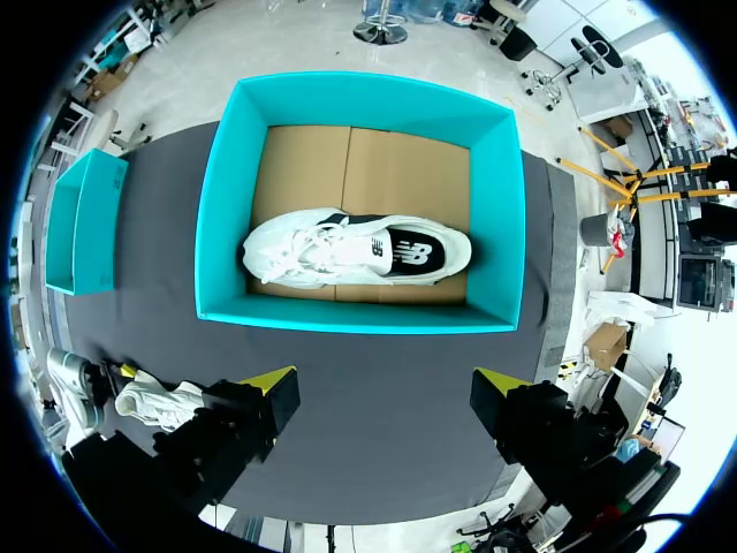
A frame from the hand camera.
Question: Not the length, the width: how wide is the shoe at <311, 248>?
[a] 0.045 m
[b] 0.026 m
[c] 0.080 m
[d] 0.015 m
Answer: c

